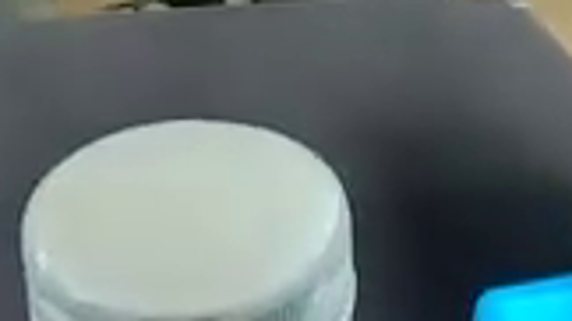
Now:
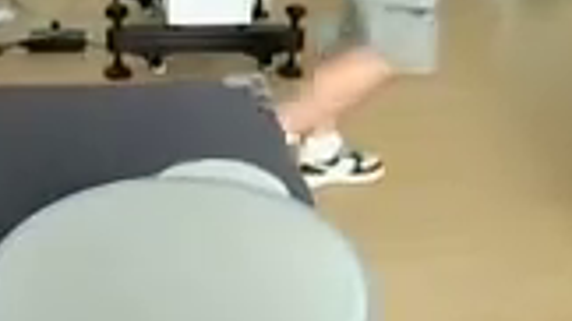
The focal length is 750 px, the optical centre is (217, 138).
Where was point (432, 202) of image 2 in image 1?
out of view
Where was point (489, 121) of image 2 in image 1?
out of view
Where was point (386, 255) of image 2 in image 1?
hidden
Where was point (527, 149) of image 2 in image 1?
out of view
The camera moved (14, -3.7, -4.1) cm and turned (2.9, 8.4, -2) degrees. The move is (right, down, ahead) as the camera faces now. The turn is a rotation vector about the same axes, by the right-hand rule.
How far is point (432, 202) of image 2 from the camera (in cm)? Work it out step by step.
Same point in image 1: out of view, so can't triangulate
Depth by eye ≈ 196.9 cm
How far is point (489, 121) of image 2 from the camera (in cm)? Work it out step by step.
Same point in image 1: out of view, so can't triangulate
Depth by eye ≈ 237.6 cm
